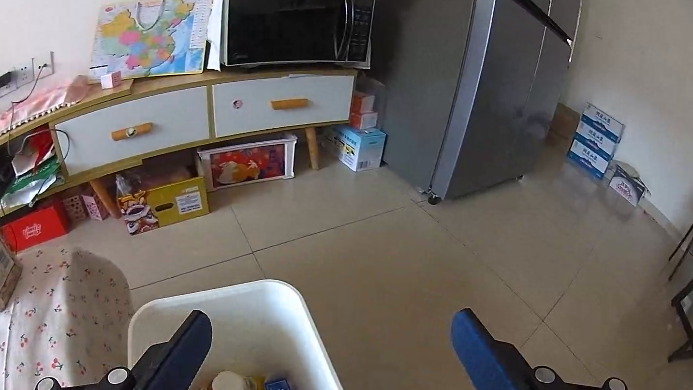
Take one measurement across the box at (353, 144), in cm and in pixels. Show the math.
Actual size ≈ 15.8 cm
Edge pixels: (350, 168), (355, 129)
Size in the image = sqrt((355 - 350)^2 + (168 - 129)^2) = 39 px
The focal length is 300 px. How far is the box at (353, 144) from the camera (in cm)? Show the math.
Depth = focal length * actual size / size in the image = 300 * 15.8 / 39 = 121.5 cm
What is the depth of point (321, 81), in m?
0.878
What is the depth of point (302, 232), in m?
0.870
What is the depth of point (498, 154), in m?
1.036
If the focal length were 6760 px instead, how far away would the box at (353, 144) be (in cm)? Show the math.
Depth = focal length * actual size / size in the image = 6760 * 15.8 / 39 = 2738.7 cm
